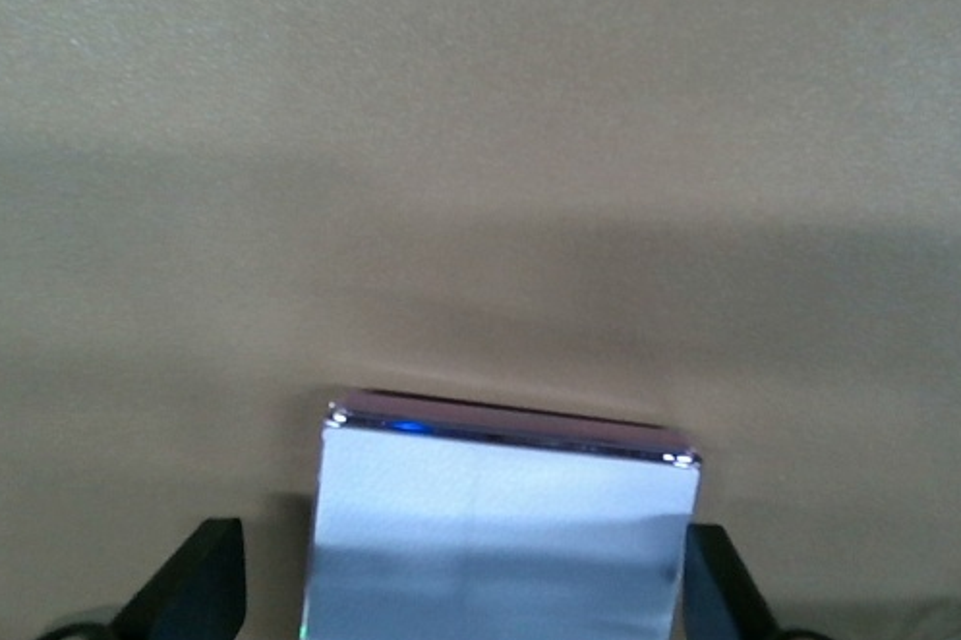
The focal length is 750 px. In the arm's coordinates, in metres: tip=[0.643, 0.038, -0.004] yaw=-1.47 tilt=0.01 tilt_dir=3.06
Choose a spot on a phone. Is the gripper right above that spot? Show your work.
Phone: pixel (497, 577)
Where the gripper would land: (471, 542)
Error right in the image ≈ 0.006 m
Error up in the image ≈ -0.001 m
Image right, in the arm's axes = (cos(yaw), sin(yaw)) = (cos(-1.47), sin(-1.47)) = (0.101, -0.995)
Image up, in the arm's axes = (-sin(yaw), cos(yaw)) = (0.995, 0.101)
Move = error right × image right + error up × image up = 0.006 × (0.101, -0.995) + (-0.001) × (0.995, 0.101) = (0.000, -0.006) m
Target = tip + move = (0.643, 0.038) + (0.000, -0.006) = (0.643, 0.032) m
Distance to move = √(0.000² + (-0.006)²) = 0.006 m
Lined up (within 0.02 m)? 0.006 < 0.02, so yes
